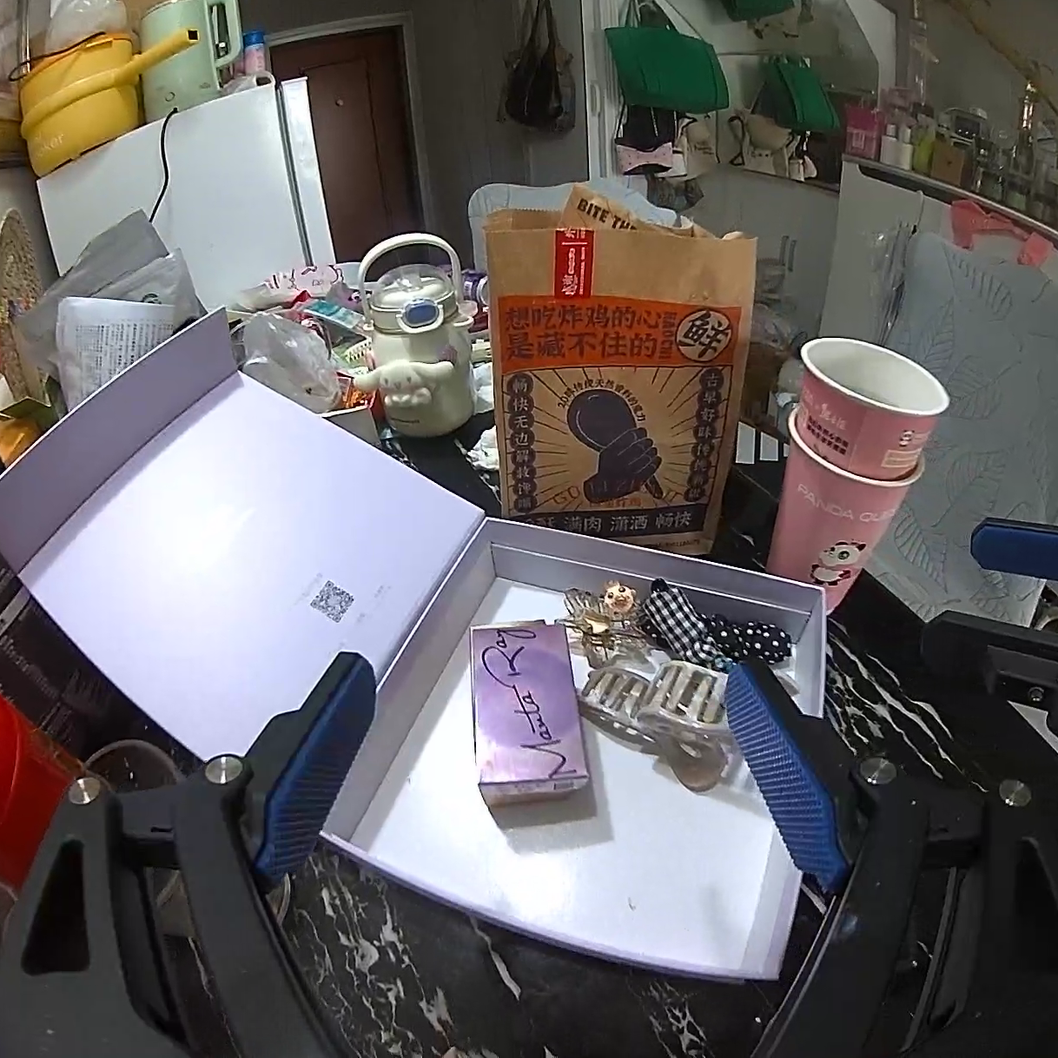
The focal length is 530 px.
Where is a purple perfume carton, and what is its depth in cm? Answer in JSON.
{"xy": [526, 718], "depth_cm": 23.9}
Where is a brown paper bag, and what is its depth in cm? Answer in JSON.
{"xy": [618, 334], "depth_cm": 27.9}
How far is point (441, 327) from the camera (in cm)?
44.7
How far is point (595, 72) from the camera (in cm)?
135.5
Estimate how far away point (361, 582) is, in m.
0.28
